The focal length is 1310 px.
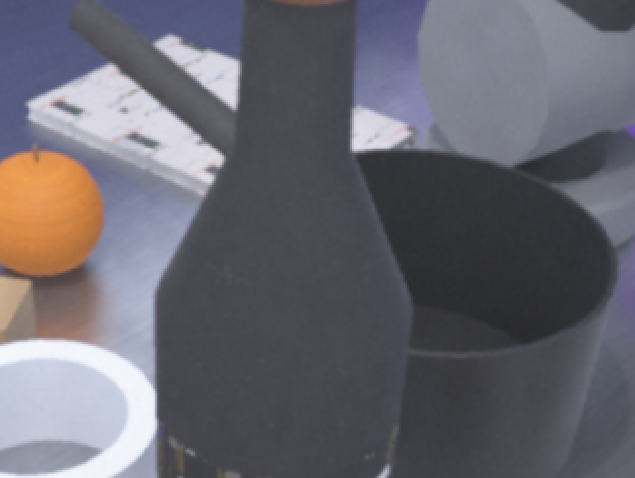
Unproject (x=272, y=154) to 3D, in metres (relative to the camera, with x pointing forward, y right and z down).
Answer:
(0.342, -0.012, -0.022)

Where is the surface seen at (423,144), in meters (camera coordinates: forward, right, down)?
(0.795, 0.064, -0.056)

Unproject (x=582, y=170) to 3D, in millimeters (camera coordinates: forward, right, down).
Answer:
(763, 154, -40)

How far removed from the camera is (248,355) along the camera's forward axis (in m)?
0.353

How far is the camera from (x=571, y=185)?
2.493ft

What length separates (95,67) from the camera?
3.048 feet

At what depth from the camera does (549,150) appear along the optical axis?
0.739 m

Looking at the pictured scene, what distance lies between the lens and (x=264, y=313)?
1.151 feet

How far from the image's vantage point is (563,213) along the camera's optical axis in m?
0.632

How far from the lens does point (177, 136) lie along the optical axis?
83.2 cm

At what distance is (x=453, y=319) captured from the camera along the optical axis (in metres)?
0.695

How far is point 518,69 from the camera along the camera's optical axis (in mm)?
706
